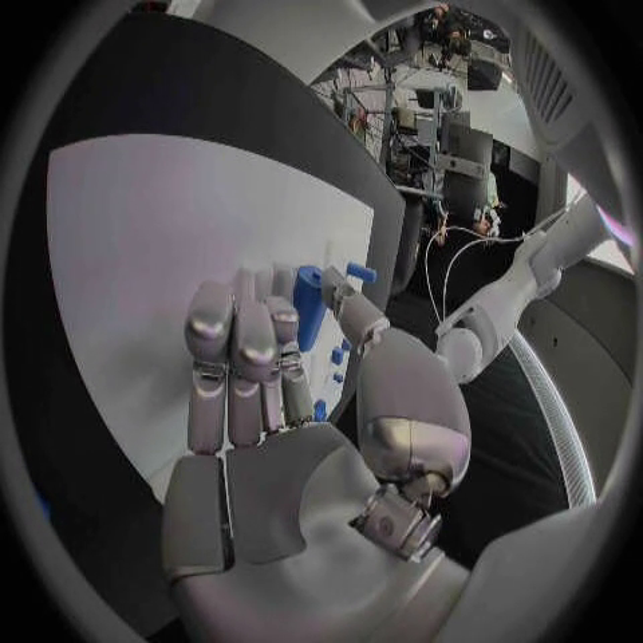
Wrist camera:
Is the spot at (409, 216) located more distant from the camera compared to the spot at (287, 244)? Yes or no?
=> yes
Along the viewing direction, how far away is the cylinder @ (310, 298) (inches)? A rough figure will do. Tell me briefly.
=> Close to 6 inches.
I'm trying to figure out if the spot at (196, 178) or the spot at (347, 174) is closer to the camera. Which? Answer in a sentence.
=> The spot at (196, 178) is closest.
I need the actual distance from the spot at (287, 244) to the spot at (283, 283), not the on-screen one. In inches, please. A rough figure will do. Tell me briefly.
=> Around 1 inch.
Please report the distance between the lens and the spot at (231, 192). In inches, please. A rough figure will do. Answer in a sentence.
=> That's 4 inches.
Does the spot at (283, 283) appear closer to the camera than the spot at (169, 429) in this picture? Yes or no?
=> no
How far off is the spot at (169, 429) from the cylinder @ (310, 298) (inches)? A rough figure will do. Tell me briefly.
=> ~5 inches
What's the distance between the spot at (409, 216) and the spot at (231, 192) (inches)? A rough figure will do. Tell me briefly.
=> Around 56 inches.
